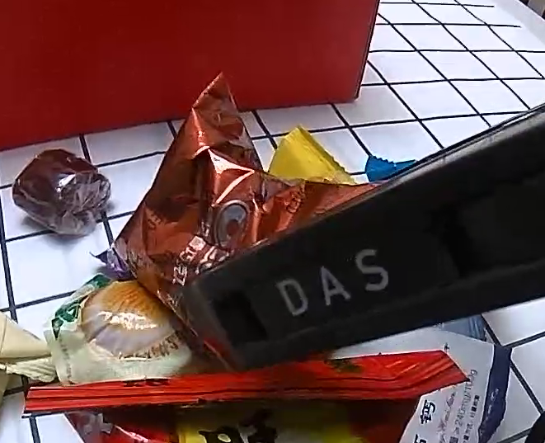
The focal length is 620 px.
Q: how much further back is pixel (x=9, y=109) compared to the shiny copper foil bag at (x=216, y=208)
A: around 10.4 centimeters
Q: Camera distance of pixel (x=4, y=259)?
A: around 25.3 centimeters
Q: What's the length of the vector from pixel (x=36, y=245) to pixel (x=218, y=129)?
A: around 11.4 centimeters
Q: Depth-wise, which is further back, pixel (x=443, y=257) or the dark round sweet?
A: the dark round sweet
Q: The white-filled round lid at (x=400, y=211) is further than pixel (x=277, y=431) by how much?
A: I can't tell, because I don't see any white-filled round lid.
